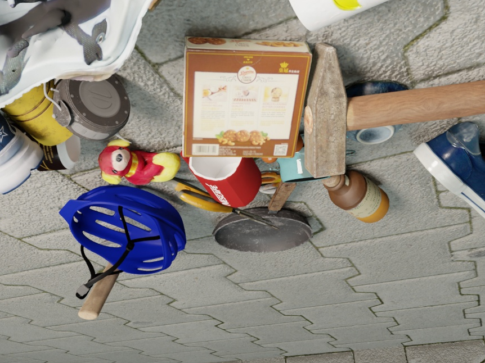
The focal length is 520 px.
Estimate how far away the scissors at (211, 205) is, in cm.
88.4
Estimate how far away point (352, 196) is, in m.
0.844
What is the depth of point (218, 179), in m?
0.754
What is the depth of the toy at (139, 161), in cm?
80.4
